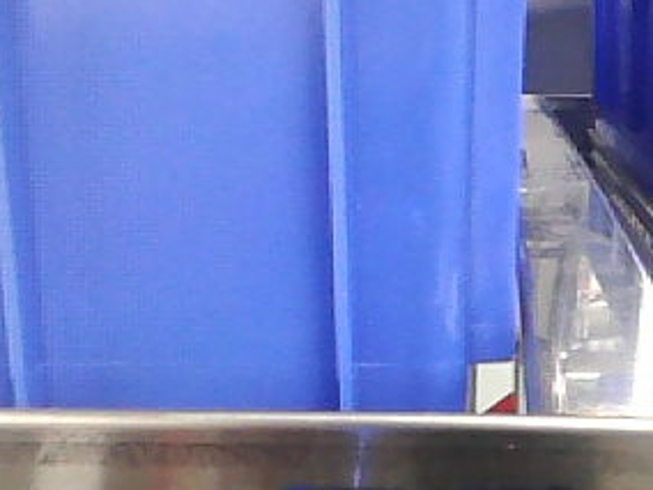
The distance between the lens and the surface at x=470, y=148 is 23.4 centimetres.
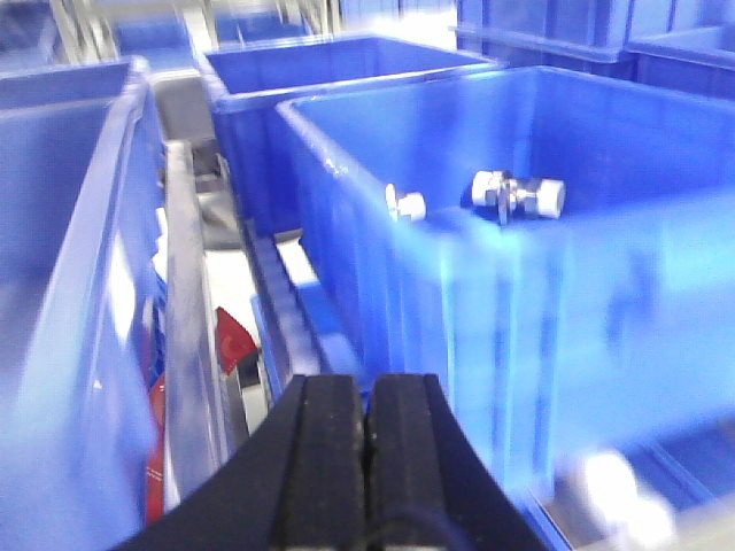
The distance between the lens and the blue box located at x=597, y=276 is 26.1 centimetres.
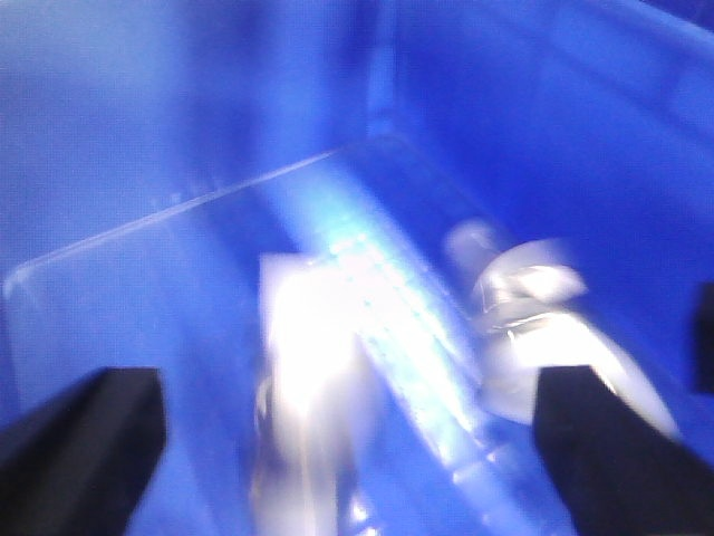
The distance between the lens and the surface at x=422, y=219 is 37.0 centimetres.
